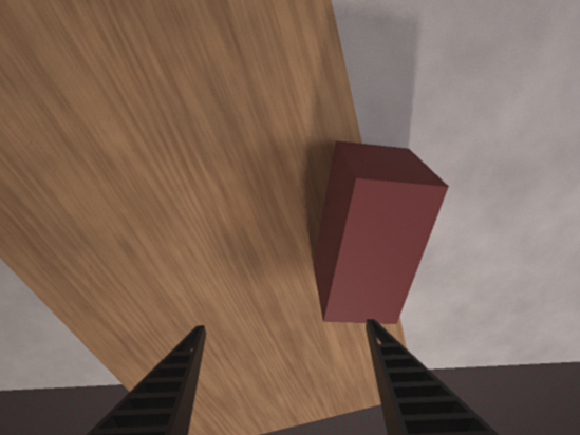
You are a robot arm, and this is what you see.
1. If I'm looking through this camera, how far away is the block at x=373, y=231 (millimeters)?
192
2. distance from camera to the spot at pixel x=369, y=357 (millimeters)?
338
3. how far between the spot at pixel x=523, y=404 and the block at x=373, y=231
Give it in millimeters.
1889
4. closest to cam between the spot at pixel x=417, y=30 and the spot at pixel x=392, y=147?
spot at pixel x=417, y=30
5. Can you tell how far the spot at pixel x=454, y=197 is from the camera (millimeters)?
256
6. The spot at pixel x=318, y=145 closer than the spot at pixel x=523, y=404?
Yep
